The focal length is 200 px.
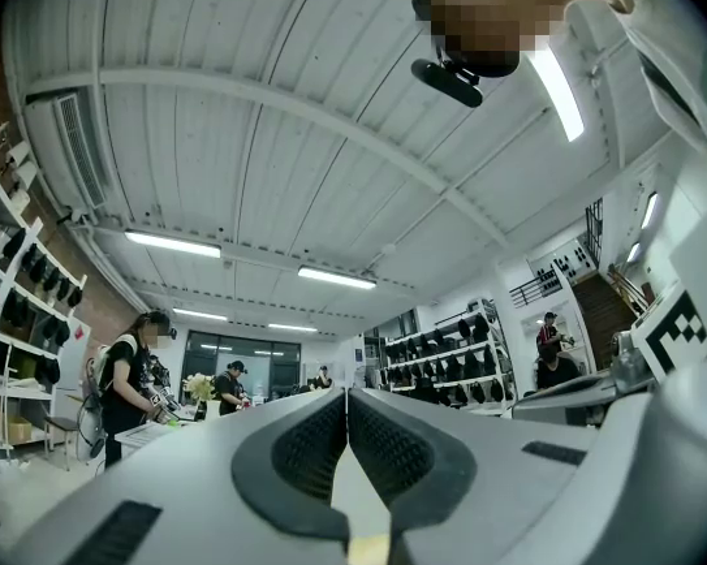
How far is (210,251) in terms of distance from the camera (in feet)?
6.571

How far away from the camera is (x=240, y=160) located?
155.9 cm

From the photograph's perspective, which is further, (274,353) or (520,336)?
(274,353)

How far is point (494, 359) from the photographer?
6.818 ft

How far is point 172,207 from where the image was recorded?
180.5 cm

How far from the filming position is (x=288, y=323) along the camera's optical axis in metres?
4.710

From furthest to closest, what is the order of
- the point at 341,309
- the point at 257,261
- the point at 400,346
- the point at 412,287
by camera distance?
the point at 341,309
the point at 412,287
the point at 400,346
the point at 257,261

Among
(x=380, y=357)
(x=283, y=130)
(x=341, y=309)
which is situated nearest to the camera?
(x=283, y=130)

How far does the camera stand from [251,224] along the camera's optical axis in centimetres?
228.6

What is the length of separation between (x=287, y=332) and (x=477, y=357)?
14.510ft

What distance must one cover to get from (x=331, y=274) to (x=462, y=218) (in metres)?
1.945

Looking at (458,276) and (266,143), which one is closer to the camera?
(266,143)

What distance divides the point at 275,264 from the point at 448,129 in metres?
2.595

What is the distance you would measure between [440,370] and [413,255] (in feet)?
6.069

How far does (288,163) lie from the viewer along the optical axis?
1.676 meters

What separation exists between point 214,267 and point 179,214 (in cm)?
123.4

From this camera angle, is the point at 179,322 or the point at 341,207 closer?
the point at 341,207

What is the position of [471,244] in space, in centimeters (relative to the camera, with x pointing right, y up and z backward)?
(191.7, 63.7, -292.3)

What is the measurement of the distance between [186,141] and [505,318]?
4.421 metres

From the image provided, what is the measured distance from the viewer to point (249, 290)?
3744 millimetres

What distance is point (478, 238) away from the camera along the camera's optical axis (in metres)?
2.813

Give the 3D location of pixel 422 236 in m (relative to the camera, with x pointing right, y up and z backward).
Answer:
(0.991, 0.670, -2.736)

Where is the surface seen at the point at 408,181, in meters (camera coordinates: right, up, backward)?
(0.584, 1.079, -1.956)
